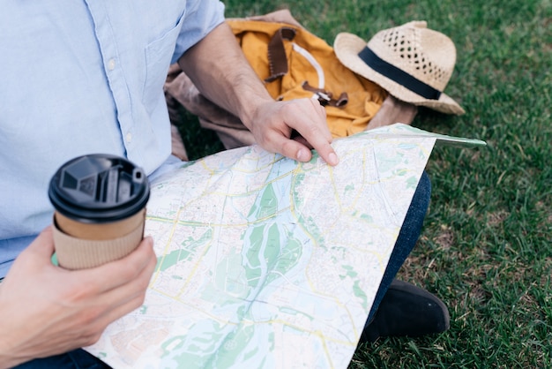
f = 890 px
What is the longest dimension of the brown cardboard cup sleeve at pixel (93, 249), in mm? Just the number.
80

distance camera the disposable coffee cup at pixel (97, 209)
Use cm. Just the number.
80.7

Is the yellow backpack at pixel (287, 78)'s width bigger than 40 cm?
No

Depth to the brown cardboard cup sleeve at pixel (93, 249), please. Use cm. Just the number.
85.0

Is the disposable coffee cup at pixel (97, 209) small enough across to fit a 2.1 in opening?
No

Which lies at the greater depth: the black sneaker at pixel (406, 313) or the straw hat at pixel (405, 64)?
straw hat

